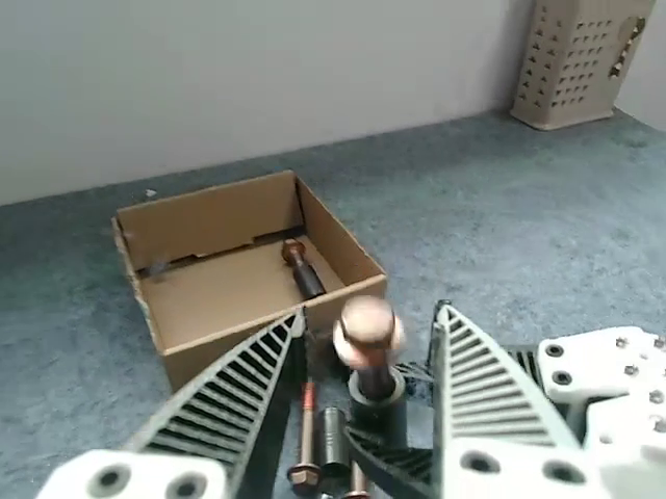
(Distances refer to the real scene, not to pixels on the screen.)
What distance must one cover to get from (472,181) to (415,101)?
14.2cm

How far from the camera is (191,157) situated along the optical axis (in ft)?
1.658

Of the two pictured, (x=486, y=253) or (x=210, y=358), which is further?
(x=486, y=253)

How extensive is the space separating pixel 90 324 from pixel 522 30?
0.594 m

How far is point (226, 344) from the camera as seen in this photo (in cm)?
27.8

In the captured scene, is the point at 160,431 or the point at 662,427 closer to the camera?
the point at 160,431

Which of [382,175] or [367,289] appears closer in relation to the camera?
[367,289]

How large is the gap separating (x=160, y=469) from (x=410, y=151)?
52.9 centimetres

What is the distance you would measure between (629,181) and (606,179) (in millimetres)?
27

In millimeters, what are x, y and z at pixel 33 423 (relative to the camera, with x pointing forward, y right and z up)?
(280, -178, -104)

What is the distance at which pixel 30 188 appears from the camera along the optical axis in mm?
451

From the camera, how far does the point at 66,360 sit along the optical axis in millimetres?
316

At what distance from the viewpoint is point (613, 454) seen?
11.6 cm

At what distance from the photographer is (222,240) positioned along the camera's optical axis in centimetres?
39.7

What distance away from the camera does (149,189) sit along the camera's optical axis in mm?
479

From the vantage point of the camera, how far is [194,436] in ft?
0.277

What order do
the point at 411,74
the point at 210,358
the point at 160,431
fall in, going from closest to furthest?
the point at 160,431, the point at 210,358, the point at 411,74

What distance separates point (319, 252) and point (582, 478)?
0.343 metres

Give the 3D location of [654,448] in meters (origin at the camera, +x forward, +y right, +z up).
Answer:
(0.113, 0.078, -0.048)

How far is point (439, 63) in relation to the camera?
0.574 m

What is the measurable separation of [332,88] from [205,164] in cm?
16.5

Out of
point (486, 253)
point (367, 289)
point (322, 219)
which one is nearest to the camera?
point (367, 289)

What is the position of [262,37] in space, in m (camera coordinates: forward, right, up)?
(0.463, -0.069, 0.208)
